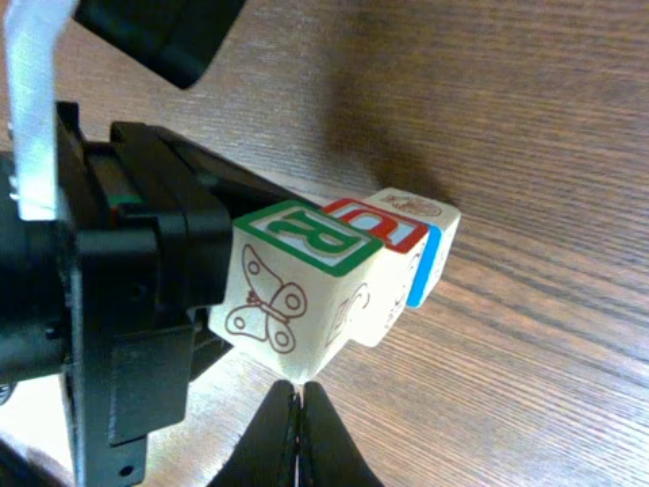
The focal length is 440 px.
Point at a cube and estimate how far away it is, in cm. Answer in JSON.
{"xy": [296, 299], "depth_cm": 9.8}
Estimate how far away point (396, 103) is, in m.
0.162
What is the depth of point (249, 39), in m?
0.185
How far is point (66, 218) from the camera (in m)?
0.076
